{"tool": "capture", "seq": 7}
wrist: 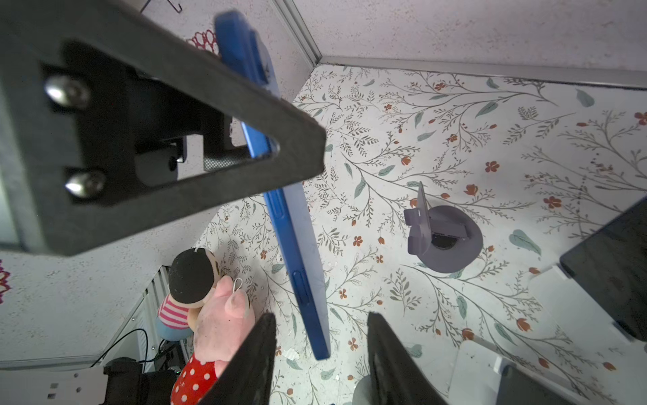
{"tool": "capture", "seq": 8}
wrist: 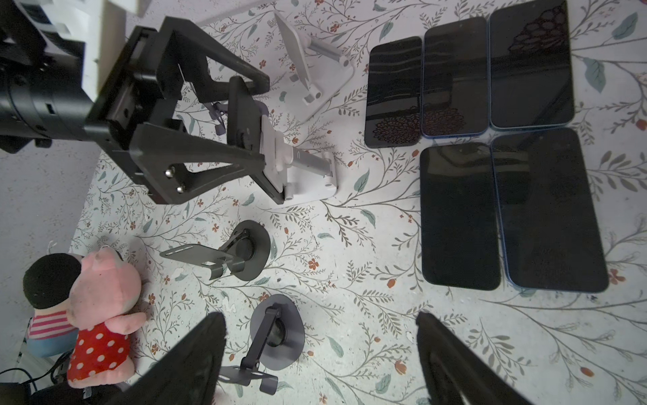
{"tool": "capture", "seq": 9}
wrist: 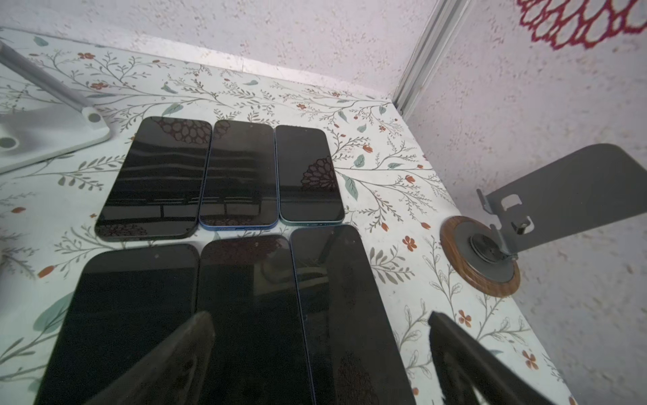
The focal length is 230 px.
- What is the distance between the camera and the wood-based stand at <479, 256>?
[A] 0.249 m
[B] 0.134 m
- A
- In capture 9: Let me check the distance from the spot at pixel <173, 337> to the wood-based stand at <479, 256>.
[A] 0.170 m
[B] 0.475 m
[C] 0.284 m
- C
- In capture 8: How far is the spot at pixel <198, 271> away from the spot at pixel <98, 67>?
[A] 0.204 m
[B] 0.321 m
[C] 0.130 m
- B
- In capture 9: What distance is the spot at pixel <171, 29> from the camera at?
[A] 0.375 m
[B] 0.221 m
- A
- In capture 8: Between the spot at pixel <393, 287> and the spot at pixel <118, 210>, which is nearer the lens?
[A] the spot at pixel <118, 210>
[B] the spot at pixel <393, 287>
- B
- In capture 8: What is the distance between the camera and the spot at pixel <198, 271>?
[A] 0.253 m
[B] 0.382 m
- B
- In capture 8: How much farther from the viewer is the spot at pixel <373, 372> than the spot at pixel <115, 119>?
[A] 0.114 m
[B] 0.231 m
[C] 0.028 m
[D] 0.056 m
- A
